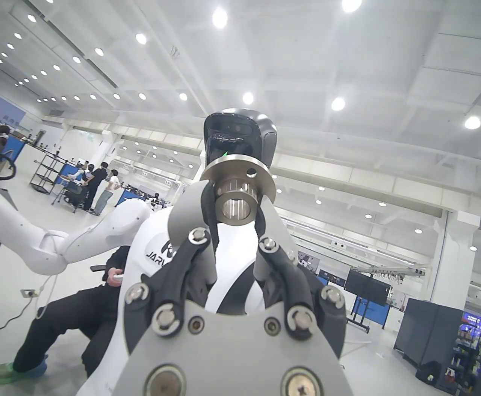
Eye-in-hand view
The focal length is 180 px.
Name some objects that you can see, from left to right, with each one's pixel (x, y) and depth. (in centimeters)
- black shelf rack: [43, 180], 453.7 cm
- black office chair: [71, 187], 430.8 cm
- black display screen: [376, 291], 453.5 cm
- black metal cabinet: [416, 329], 298.6 cm

